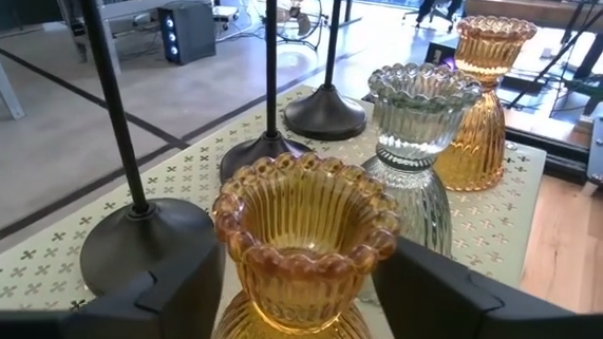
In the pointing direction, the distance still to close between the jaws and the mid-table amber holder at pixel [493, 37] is 4.3 inches.
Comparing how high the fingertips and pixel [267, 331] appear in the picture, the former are higher.
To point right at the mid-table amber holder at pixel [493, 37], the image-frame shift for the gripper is up.
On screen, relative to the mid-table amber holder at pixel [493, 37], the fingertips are lower.
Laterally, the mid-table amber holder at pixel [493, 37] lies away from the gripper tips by 4.5 inches right.
